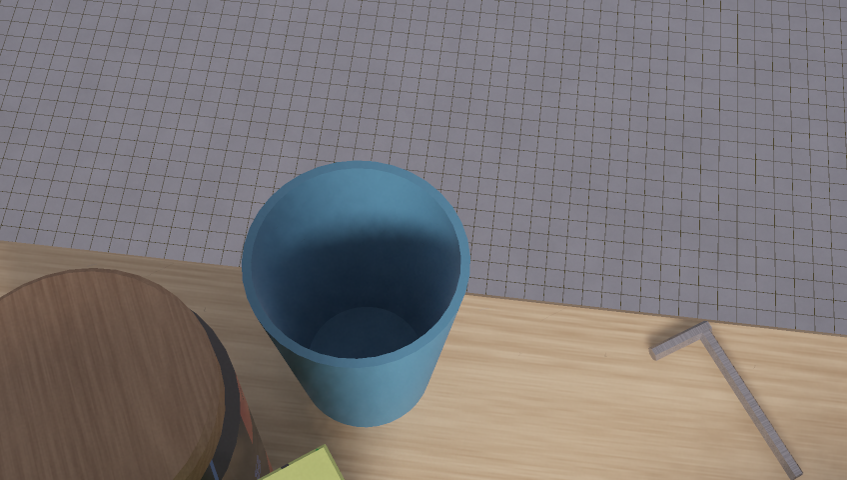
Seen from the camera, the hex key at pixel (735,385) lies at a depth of 46 centimetres.
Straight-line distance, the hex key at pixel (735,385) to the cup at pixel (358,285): 15 centimetres.
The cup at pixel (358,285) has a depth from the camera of 46 centimetres.
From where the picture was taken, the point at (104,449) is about 31 centimetres away.
